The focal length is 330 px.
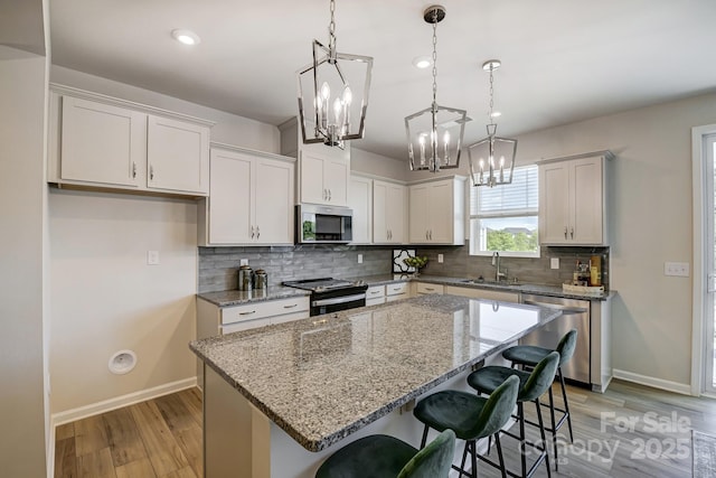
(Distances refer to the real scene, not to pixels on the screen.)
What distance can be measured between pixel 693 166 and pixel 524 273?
1.82 m

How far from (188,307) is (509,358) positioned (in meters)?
2.82

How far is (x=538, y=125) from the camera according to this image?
3748 millimetres

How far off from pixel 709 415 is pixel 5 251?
4834mm

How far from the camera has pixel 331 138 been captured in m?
1.50

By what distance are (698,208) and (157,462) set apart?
4775 millimetres

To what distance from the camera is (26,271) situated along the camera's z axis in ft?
5.16

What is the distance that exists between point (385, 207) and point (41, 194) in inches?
144

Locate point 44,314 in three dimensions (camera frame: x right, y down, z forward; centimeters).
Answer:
(-160, 38, 167)

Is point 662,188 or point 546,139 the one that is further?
point 546,139

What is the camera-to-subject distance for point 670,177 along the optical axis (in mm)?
3104

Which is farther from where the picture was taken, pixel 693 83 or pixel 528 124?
pixel 528 124

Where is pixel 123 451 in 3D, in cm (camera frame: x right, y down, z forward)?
(-159, 145, 222)

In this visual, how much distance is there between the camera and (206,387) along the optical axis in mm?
1668

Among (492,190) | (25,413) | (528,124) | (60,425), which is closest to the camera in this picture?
(25,413)

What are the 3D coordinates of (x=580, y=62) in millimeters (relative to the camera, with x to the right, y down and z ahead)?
(1642, -1307, 2410)

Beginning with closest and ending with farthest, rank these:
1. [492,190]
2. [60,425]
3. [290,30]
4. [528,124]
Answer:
[290,30] → [60,425] → [528,124] → [492,190]

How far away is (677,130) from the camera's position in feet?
10.1

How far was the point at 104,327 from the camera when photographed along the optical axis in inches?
107

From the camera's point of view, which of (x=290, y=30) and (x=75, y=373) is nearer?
(x=290, y=30)

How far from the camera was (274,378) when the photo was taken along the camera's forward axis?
1146mm

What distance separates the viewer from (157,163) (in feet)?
8.80

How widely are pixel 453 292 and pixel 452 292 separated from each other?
0.01 m
